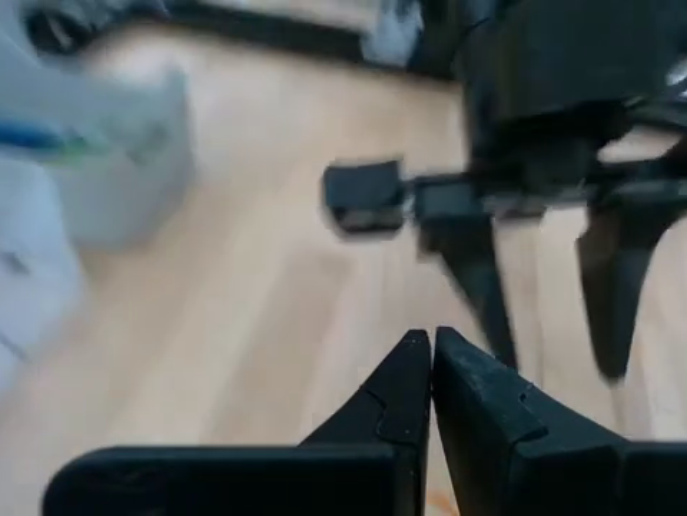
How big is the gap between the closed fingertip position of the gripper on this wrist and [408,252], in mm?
257

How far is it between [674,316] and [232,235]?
344 millimetres

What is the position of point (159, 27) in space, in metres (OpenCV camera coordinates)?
(-0.224, -0.282, 0.590)

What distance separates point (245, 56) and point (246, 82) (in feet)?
0.198

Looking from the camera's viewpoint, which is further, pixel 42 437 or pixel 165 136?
pixel 165 136

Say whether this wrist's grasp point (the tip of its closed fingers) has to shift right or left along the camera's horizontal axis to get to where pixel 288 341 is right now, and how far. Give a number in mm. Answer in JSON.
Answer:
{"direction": "left", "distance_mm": 55}

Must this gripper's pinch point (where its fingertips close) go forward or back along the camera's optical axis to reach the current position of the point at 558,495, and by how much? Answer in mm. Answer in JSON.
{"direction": "back", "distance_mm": 64}

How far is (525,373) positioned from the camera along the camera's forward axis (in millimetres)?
295

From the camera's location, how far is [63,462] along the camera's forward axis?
25.8 centimetres

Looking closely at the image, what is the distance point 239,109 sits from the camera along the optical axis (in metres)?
0.482

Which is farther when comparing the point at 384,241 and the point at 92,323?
the point at 384,241

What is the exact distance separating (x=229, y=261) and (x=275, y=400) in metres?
0.116

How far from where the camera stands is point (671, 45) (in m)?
0.134

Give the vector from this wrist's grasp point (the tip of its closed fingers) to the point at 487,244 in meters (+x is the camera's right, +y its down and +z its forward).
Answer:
(0.040, -0.026, 0.082)

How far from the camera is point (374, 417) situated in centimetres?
6.4

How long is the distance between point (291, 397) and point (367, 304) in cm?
8.4

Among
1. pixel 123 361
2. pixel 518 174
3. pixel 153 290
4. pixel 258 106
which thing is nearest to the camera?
pixel 518 174

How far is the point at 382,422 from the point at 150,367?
265 millimetres

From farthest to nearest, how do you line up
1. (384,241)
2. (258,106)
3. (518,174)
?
(258,106) > (384,241) > (518,174)

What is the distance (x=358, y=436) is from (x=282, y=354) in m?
0.249

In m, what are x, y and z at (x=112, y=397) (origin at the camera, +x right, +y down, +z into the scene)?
(-0.134, 0.082, 0.281)

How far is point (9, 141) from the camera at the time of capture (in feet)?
1.178

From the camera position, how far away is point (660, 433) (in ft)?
0.882

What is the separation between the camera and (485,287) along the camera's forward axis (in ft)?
0.625

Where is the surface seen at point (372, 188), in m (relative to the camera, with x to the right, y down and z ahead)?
(0.012, -0.028, 0.191)

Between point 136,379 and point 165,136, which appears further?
point 165,136

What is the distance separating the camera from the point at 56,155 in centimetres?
36.4
